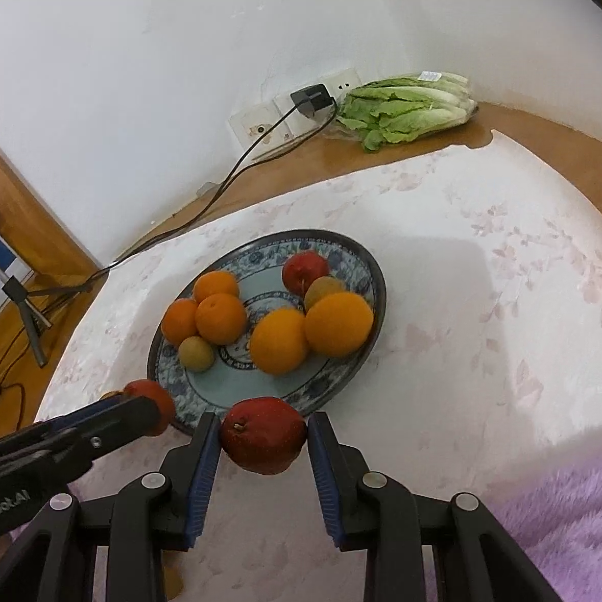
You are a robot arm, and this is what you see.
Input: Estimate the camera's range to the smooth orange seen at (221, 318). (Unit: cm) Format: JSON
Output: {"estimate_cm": 20.0}
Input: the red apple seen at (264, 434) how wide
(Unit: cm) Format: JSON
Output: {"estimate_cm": 3.0}
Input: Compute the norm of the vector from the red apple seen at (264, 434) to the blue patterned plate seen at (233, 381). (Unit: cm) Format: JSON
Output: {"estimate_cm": 9.5}
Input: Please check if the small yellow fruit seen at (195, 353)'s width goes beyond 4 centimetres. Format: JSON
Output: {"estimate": false}
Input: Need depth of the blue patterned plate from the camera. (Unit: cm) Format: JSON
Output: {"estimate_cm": 19.9}
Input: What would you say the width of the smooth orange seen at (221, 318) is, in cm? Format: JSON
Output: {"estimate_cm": 3.4}
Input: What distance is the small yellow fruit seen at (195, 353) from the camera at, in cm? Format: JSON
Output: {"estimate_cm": 20.5}
